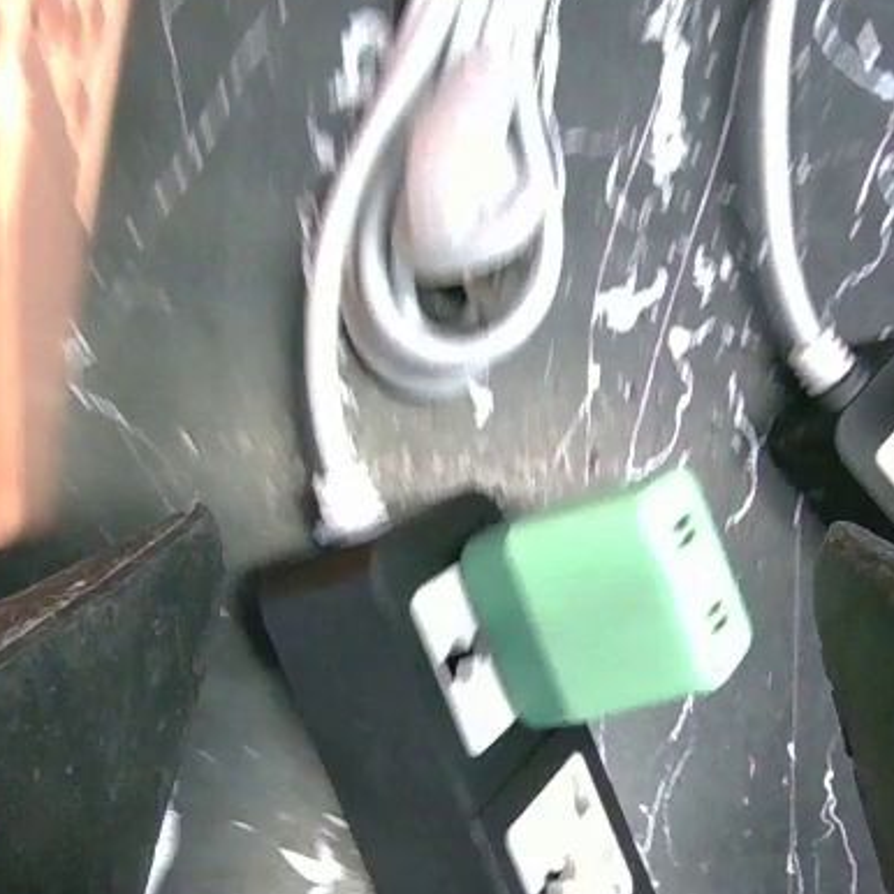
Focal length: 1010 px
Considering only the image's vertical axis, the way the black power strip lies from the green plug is down.
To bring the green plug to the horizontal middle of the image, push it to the left.
